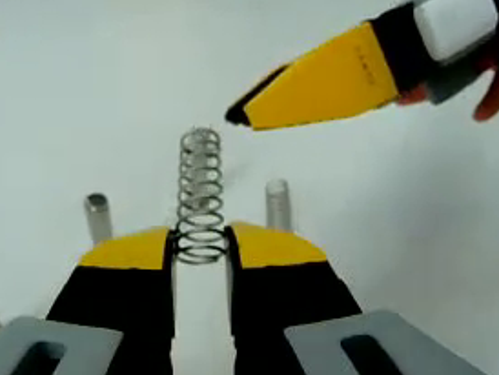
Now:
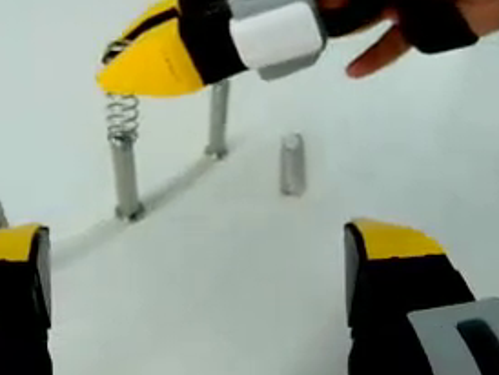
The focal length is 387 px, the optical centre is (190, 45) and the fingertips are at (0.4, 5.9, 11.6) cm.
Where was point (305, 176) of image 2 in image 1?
[292, 222]
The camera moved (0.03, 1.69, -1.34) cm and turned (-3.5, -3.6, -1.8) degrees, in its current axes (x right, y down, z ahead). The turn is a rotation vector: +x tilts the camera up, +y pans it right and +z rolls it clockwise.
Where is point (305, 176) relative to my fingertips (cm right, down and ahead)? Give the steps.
Same point in image 1: (292, 222)
Lens distortion: too large to triangulate
Estimated depth: about 24.3 cm
Right of the camera: about 7.8 cm
Down from the camera: about 8.9 cm
Offset = (right, down, depth) - fingertips = (7.8, 8.9, 24.3) - (0.4, 5.9, 11.6) = (7.4, 3.0, 12.7) cm
Is that point where the fingertips would close? no
